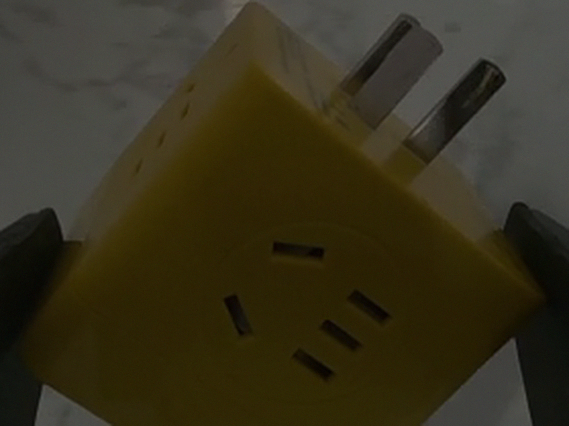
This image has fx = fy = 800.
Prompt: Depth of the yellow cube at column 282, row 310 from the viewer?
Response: 122mm

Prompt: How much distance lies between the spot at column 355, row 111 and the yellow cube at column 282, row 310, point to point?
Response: 35mm

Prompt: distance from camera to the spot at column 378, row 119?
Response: 132mm

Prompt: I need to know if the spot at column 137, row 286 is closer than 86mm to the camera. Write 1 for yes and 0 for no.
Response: 0

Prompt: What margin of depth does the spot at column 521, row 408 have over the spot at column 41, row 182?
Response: 58mm

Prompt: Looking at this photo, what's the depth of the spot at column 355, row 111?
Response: 131mm

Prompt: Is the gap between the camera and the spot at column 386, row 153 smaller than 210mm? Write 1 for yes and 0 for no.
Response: 1

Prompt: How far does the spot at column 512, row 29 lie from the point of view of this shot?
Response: 291mm

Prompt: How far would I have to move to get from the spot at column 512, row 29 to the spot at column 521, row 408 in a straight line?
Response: 141mm

